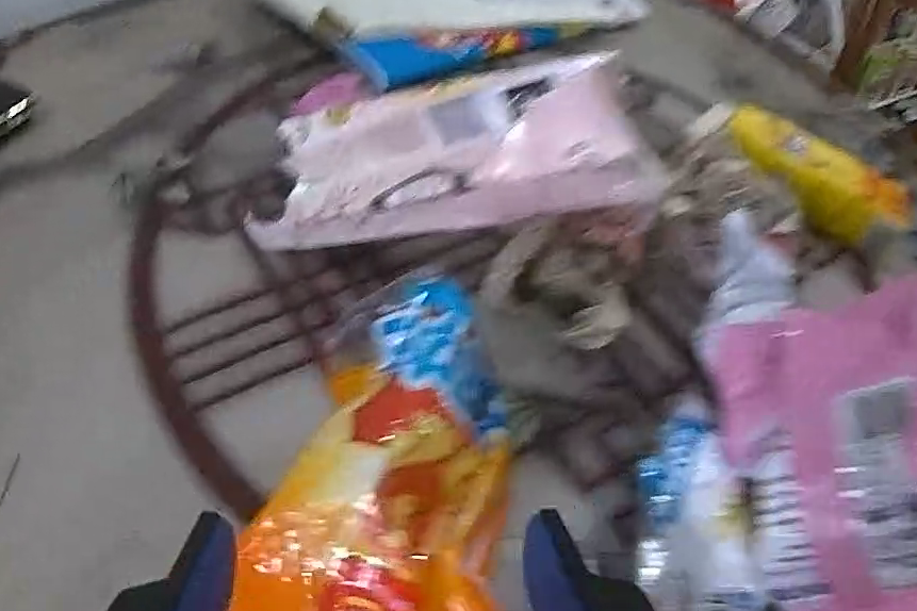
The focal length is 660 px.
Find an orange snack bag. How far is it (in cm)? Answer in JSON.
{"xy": [360, 587], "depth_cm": 17.2}
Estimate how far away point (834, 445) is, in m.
0.150
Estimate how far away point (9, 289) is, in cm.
28.7
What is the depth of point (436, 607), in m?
0.176
